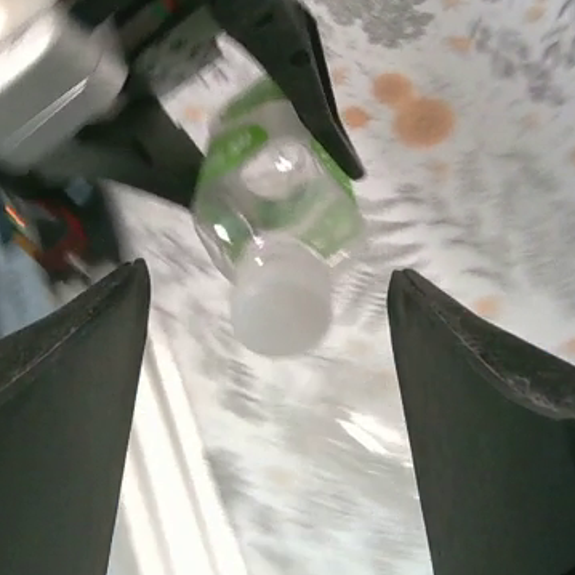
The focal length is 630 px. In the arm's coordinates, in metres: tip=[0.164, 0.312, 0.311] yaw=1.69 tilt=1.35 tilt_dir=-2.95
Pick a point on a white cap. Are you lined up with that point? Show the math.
White cap: pixel (281, 305)
Where the gripper would land if lowered vertically: (317, 336)
Gap right in the image ≈ -0.010 m
Gap up in the image ≈ 0.008 m
Image right, in the arm's axes = (cos(yaw), sin(yaw)) = (cos(1.69), sin(1.69)) = (-0.119, 0.993)
Image up, in the arm's axes = (-sin(yaw), cos(yaw)) = (-0.993, -0.119)
Move = gap right * image right + gap up * image up = -0.010 * (-0.119, 0.993) + 0.008 * (-0.993, -0.119) = (-0.007, -0.011) m
New position = tip + move = (0.164, 0.312) + (-0.007, -0.011) = (0.157, 0.301) m
Distance to move = sqrt((-0.007)^2 + (-0.011)^2) = 0.013 m
Lined up (within 0.02 m)? 0.013 < 0.02, so yes
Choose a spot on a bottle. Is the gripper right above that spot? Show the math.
Bottle: pixel (277, 217)
Where the gripper would land if lowered vertically: (317, 336)
Gap right in the image ≈ -0.014 m
Gap up in the image ≈ 0.044 m
Image right, in the arm's axes = (cos(yaw), sin(yaw)) = (cos(1.69), sin(1.69)) = (-0.119, 0.993)
Image up, in the arm's axes = (-sin(yaw), cos(yaw)) = (-0.993, -0.119)
Move = gap right * image right + gap up * image up = -0.014 * (-0.119, 0.993) + 0.044 * (-0.993, -0.119) = (-0.042, -0.019) m
New position = tip + move = (0.164, 0.312) + (-0.042, -0.019) = (0.122, 0.293) m
Distance to move = sqrt((-0.042)^2 + (-0.019)^2) = 0.046 m
Lined up (within 0.02 m)? 0.046 >= 0.02, so no
